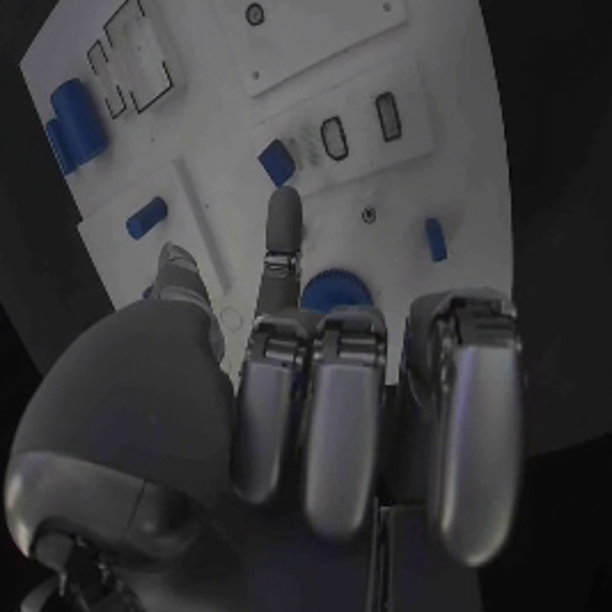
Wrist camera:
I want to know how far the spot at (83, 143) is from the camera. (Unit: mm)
Roughly 201 millimeters from the viewpoint.
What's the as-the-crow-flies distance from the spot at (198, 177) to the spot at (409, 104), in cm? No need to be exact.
16 centimeters or so.
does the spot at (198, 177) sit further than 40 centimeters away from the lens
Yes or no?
no
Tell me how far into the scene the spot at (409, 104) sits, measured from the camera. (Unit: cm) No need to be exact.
It's about 18 centimeters away.
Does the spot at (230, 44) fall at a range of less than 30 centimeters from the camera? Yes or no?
yes
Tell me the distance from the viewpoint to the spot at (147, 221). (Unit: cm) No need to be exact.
The depth is 21 centimeters.
